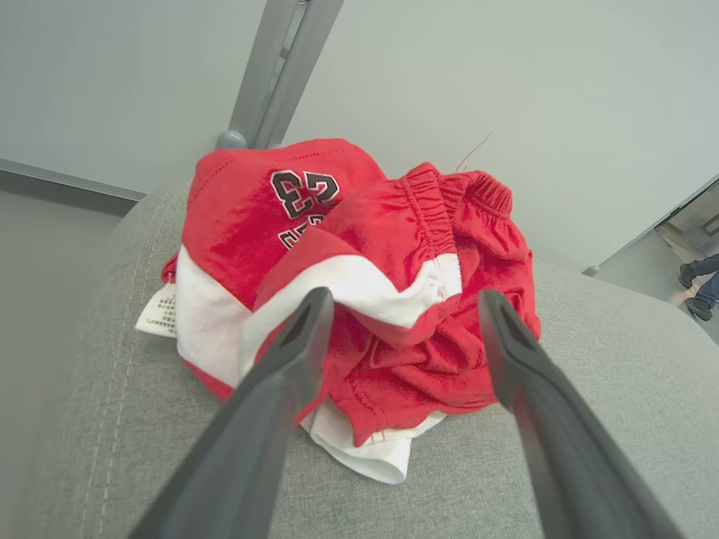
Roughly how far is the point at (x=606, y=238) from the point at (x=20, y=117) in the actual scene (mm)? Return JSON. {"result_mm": 1163}
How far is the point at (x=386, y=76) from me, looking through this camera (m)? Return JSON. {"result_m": 0.562}
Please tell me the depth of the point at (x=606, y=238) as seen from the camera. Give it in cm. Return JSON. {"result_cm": 90.8}
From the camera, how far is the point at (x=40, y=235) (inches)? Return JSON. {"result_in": 23.7}
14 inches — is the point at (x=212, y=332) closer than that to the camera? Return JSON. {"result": true}
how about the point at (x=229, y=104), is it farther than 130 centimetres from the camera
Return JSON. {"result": false}
